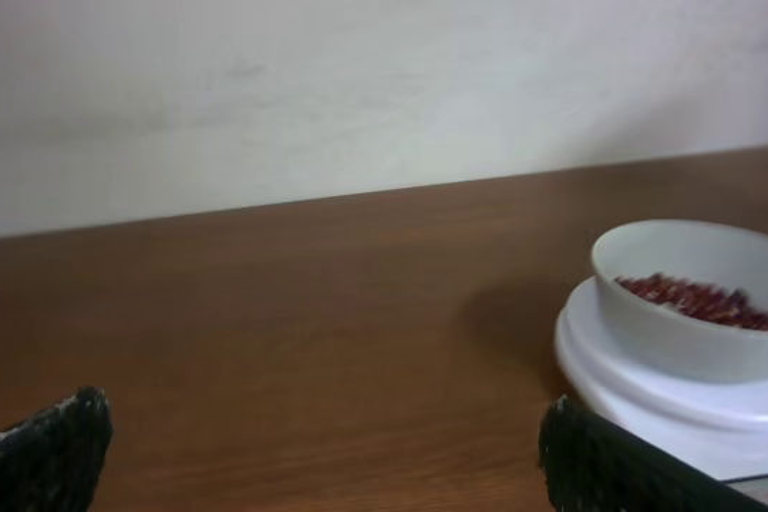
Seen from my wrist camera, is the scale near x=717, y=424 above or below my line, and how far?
Down 4.4 inches
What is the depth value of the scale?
9.5 inches
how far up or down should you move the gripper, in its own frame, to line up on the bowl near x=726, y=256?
Down 2.4 inches
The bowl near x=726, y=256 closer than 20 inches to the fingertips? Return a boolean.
True
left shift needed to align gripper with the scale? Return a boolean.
False
